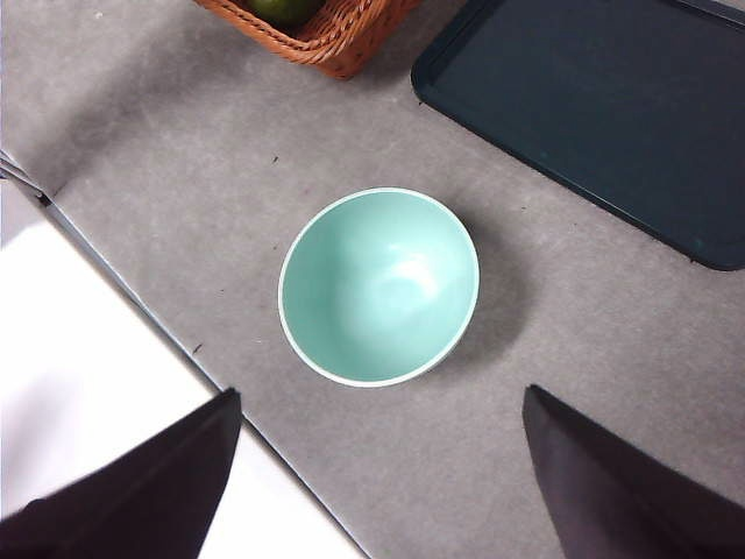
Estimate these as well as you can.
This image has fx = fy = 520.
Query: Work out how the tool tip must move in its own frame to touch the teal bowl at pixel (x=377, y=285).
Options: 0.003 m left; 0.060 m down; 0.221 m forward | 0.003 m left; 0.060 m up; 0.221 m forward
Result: 0.003 m left; 0.060 m down; 0.221 m forward
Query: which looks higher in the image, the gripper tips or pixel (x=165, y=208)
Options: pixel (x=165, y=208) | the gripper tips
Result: pixel (x=165, y=208)
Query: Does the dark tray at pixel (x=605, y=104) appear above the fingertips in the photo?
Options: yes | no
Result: yes
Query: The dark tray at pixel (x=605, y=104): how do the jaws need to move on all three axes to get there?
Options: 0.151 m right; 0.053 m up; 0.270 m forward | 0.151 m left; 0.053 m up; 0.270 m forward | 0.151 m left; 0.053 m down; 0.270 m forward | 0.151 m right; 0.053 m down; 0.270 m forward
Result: 0.151 m right; 0.053 m up; 0.270 m forward
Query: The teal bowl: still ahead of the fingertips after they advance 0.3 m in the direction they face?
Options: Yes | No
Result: No
